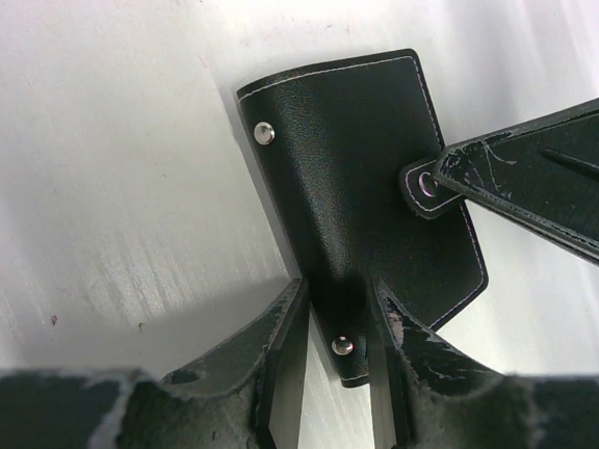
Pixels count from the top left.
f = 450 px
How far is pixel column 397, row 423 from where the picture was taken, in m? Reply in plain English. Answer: The depth of pixel column 397, row 423 is 0.072 meters.
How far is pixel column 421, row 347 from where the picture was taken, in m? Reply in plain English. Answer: The depth of pixel column 421, row 347 is 0.086 meters.
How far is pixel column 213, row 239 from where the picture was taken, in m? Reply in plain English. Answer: The depth of pixel column 213, row 239 is 0.140 meters.
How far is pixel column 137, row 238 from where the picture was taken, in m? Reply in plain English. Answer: The depth of pixel column 137, row 238 is 0.129 meters.
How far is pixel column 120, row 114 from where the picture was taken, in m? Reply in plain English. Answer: The depth of pixel column 120, row 114 is 0.131 meters.
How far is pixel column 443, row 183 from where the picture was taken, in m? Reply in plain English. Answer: The depth of pixel column 443, row 183 is 0.157 meters.
